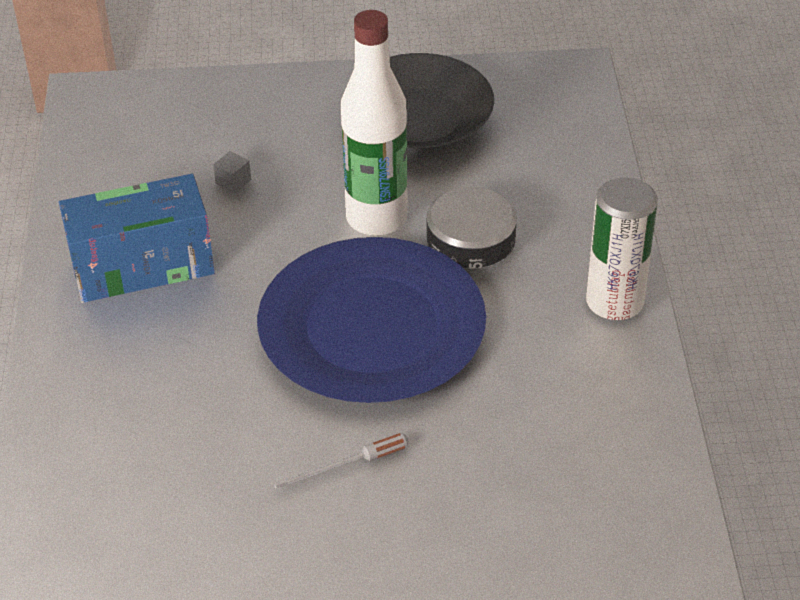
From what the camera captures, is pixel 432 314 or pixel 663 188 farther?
pixel 663 188

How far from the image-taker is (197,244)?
1514 mm

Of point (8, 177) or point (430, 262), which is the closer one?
point (430, 262)

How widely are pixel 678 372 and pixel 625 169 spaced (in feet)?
0.896

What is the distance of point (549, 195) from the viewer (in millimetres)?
1619

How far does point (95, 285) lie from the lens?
4.960 feet

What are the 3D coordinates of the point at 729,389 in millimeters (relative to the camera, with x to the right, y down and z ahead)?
(495, 134, 2468)

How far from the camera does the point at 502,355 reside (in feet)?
4.826

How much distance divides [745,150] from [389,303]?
4.897ft

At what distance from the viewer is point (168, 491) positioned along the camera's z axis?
136.9 centimetres

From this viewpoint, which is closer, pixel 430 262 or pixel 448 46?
pixel 430 262

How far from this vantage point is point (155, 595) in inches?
51.05

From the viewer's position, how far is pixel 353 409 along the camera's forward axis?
1429mm

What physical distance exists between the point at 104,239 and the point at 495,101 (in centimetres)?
46.6

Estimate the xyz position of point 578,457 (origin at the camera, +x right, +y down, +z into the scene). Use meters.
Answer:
(0.151, 0.133, 1.388)

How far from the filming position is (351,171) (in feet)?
5.040

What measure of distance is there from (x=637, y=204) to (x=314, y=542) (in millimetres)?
398
